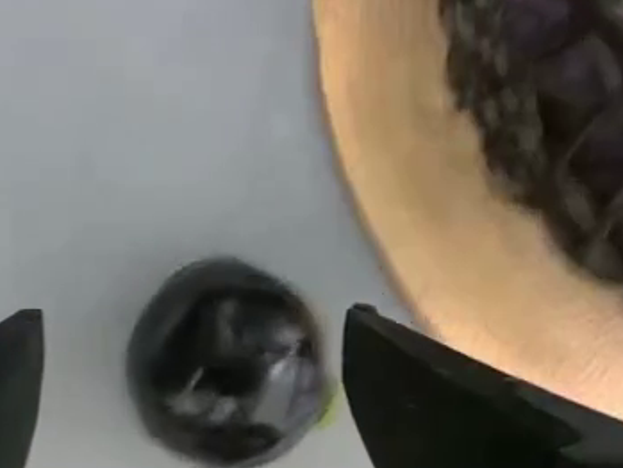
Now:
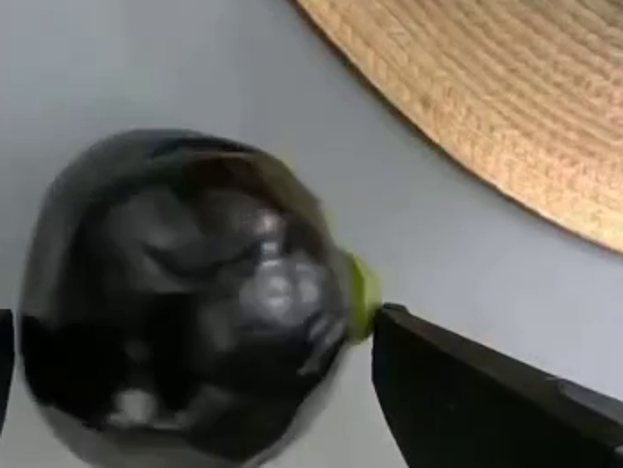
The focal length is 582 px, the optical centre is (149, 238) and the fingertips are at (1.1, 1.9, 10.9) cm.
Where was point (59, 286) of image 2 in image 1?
[166, 343]
